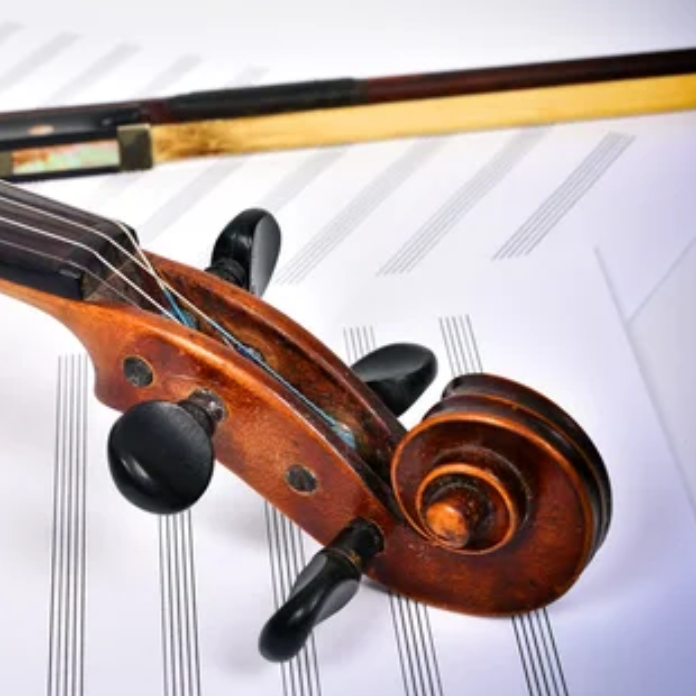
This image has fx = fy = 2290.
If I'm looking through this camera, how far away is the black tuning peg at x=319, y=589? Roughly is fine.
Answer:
About 39 cm.
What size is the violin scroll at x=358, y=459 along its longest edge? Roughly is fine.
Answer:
Approximately 10 cm.
